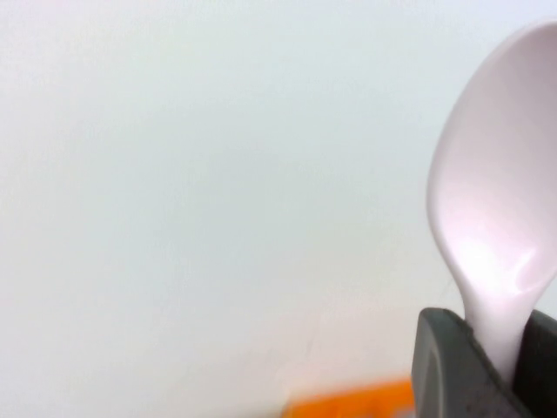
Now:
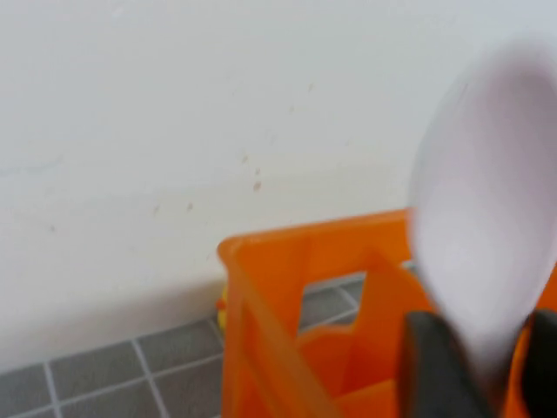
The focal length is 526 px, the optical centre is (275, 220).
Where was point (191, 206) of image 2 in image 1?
[259, 356]
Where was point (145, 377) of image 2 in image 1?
out of view
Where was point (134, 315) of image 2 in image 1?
out of view
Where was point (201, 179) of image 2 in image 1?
[266, 339]
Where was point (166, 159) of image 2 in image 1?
[245, 330]
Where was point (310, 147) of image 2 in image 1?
[337, 313]
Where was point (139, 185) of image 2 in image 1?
[229, 347]
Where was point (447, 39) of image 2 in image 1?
[428, 240]
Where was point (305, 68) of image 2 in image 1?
[330, 270]
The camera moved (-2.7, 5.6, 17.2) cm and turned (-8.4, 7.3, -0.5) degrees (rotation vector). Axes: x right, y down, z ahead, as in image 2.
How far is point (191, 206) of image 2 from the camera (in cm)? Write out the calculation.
Same point in image 1: (259, 356)
Lens distortion: small
With the camera's turn undone = (259, 356) rotated by (8.4, -7.3, 0.5) degrees = (192, 277)
Shift in y = 277 − 206 = 71 px
Pixels from centre = 277 − 220 = 57 px
Depth = (focal length × move down − pixels from centre × move ahead) / shift = (526 × 5.6 − 57 × 17.2) / 71 = (2945.6 − 980.4) / 71 = 1965.2 / 71 = 27.7 cm
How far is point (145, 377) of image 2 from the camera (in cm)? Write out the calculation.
Same point in image 1: out of view, so can't triangulate
Depth by eye ≈ 28.2 cm
